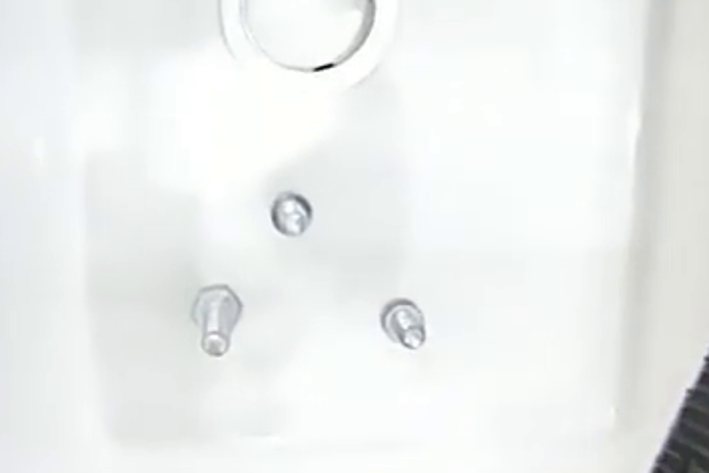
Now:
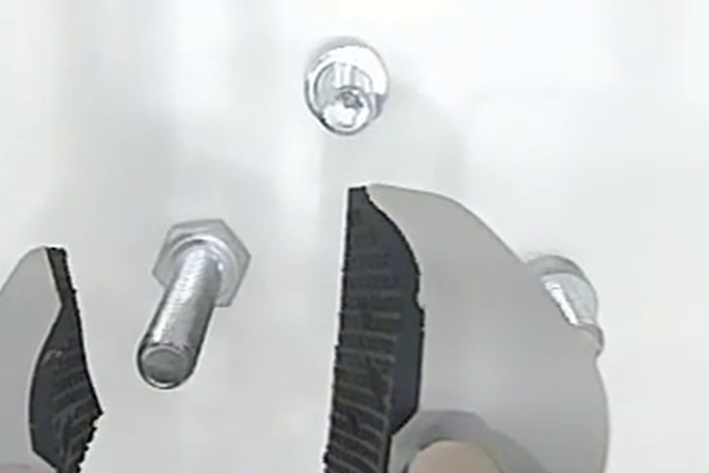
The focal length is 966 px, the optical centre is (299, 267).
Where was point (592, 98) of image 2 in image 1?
[412, 216]
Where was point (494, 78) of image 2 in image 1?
[363, 208]
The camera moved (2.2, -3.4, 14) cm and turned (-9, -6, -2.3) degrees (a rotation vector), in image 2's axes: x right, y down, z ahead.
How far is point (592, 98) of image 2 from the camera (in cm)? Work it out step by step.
In image 1: (412, 216)
Lens distortion: small
With the camera's turn undone = (412, 216) rotated by (9, 6, 2.3) degrees = (525, 66)
Shift in x = 525 - 592 = -67 px
Pixels from centre = 525 - 299 = 226 px
Depth = (focal length * move right - pixels from centre * move ahead) / shift = (966 * 2.2 - 226 * 14) / (-67) = (2125.2 - 3164) / (-67) = -1038.8 / (-67) = 15.5 cm
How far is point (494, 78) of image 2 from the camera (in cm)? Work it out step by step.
In image 1: (363, 208)
Lens distortion: small
With the camera's turn undone = (363, 208) rotated by (9, 6, 2.3) degrees = (474, 56)
Shift in y = 56 - 78 = -22 px
Pixels from centre = 56 - 267 = -211 px
Depth = (focal length * move down - pixels from centre * move ahead) / shift = (966 * (-3.4) - (-211) * 14) / (-22) = (-3284.4 - (-2954)) / (-22) = -330.4 / (-22) = 15.0 cm
